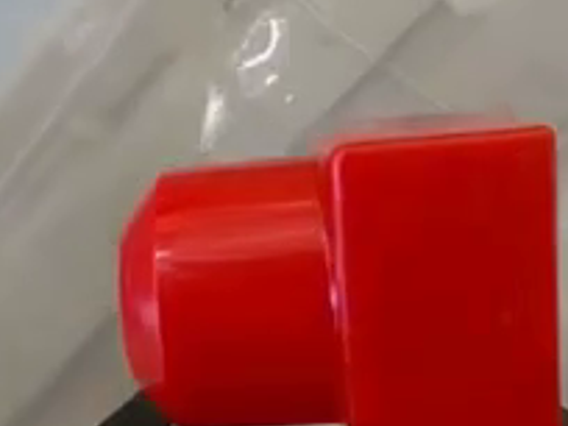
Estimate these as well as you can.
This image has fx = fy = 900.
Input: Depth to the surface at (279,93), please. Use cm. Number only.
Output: 24.1
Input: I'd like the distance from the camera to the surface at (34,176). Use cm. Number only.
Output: 22.8
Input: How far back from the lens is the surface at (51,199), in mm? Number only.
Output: 228
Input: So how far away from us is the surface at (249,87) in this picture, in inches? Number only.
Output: 9.4
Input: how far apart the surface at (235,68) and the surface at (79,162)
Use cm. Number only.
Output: 4.8
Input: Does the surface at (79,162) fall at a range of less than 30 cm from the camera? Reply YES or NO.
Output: YES.
